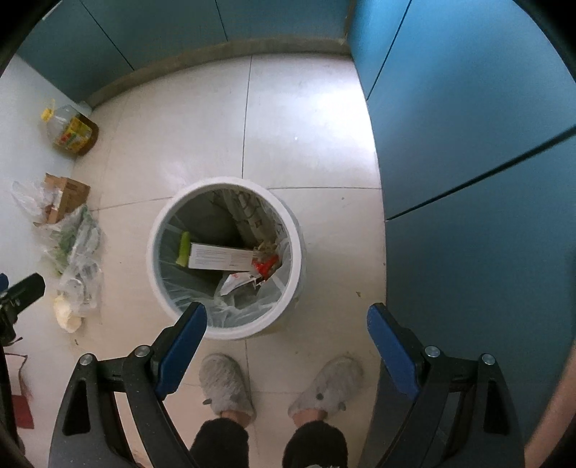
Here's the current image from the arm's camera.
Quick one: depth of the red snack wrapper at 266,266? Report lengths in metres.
0.432
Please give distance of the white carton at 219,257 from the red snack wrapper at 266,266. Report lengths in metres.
0.093
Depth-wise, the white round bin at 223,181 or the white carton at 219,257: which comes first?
white round bin
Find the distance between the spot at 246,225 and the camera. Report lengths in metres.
0.415
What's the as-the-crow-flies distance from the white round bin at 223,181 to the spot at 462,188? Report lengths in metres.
0.330
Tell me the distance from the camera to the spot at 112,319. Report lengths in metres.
0.566
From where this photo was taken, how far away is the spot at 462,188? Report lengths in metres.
0.204
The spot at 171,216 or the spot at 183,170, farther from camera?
spot at 183,170
